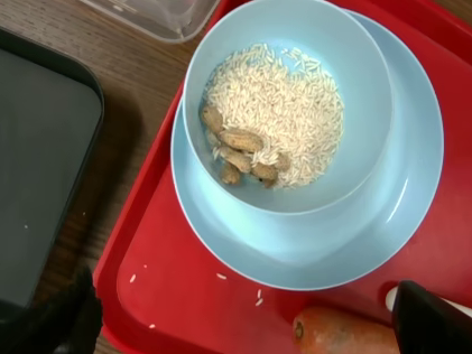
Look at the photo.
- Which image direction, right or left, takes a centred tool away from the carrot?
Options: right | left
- left
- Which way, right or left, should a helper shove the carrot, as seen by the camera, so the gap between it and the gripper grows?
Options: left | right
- right
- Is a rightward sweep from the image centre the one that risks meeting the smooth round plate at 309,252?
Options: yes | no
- yes
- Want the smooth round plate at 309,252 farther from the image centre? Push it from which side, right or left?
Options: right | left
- left
